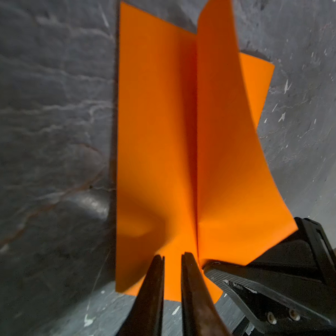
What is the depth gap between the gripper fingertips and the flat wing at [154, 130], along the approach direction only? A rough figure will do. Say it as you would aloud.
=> Seven millimetres
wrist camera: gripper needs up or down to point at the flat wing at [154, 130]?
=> Up
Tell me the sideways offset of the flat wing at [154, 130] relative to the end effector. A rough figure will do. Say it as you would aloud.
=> Six millimetres to the left
